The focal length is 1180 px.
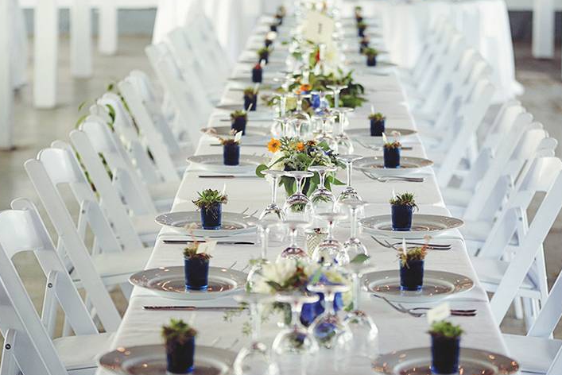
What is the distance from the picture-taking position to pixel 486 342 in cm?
279

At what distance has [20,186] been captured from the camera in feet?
27.7

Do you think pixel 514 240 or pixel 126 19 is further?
pixel 126 19

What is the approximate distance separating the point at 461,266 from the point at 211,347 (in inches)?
41.5

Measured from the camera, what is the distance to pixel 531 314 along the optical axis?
514 centimetres

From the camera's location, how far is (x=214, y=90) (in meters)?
9.25

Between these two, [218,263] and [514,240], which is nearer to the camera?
[218,263]

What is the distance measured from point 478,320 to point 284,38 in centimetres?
779

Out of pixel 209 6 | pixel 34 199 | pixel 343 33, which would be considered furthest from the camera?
pixel 209 6

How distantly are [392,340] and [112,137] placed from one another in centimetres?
285

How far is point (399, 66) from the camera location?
11.4 meters

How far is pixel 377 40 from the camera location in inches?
415

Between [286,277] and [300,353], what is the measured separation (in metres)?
0.22

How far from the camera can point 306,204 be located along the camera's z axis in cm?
371

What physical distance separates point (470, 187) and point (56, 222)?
106 inches

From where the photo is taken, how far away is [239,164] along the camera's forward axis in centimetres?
493

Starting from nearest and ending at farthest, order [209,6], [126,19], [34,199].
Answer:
1. [34,199]
2. [209,6]
3. [126,19]

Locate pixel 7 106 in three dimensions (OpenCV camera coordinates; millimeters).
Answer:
(-2215, -660, 9611)

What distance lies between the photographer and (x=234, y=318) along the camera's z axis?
2.95m

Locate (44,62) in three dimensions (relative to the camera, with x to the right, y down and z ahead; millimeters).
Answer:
(-2339, -1237, 11706)

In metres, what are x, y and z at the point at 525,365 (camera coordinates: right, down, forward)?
(0.74, 0.54, 3.57)

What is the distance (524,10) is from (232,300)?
1794cm

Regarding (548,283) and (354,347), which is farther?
(548,283)
